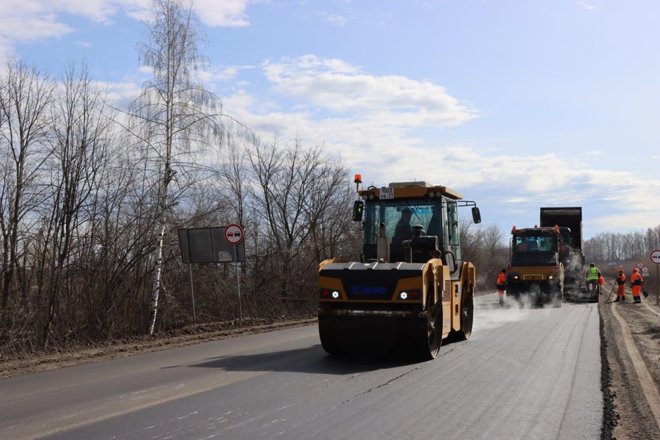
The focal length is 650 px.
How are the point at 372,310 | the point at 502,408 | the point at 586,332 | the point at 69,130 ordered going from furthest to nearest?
the point at 586,332 → the point at 69,130 → the point at 372,310 → the point at 502,408

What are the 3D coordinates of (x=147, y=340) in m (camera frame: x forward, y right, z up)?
(14.38, -4.03, -2.67)

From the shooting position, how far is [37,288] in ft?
44.0

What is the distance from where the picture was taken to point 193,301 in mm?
17297

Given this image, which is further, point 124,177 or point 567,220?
point 567,220

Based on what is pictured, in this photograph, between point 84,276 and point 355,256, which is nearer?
point 84,276

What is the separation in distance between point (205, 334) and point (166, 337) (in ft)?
3.20

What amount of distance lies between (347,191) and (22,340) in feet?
65.7

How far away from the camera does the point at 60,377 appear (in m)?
9.41

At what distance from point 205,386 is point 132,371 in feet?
6.65

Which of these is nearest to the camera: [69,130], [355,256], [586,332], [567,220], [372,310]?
[372,310]

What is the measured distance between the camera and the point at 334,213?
1115 inches

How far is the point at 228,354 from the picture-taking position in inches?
466

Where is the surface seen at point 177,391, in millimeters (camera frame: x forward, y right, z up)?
(8023, -1877, -2112)

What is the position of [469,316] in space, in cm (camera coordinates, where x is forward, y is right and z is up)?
(1416, 304, -210)

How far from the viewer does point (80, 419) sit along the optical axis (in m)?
6.57

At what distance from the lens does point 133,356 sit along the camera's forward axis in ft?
38.6

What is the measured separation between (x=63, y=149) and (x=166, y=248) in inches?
183

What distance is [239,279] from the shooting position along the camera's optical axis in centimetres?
2150

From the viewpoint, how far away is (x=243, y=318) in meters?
19.1

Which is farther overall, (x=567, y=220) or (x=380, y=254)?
(x=567, y=220)

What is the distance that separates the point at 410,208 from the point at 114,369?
5.93 m

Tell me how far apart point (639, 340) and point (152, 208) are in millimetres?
11855
